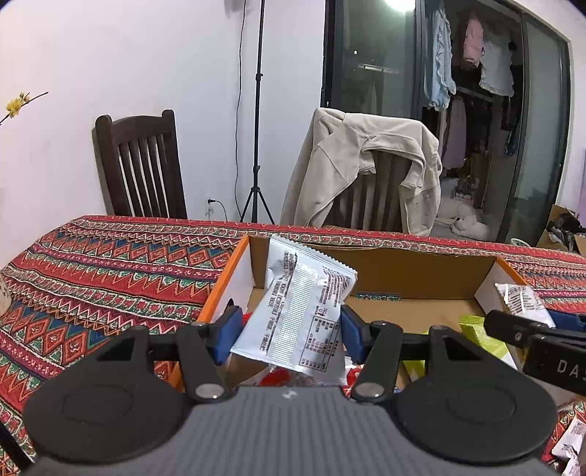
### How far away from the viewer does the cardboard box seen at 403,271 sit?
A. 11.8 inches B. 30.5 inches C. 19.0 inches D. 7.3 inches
A. 11.8 inches

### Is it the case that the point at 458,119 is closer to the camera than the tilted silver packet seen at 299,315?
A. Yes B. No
B. No

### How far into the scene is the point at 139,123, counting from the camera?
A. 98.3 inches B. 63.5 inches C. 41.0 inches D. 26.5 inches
D. 26.5 inches

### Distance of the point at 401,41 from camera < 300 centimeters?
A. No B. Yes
B. Yes

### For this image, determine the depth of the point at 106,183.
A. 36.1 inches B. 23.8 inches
B. 23.8 inches

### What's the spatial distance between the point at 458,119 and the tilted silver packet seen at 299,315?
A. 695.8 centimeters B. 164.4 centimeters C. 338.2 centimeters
C. 338.2 centimeters

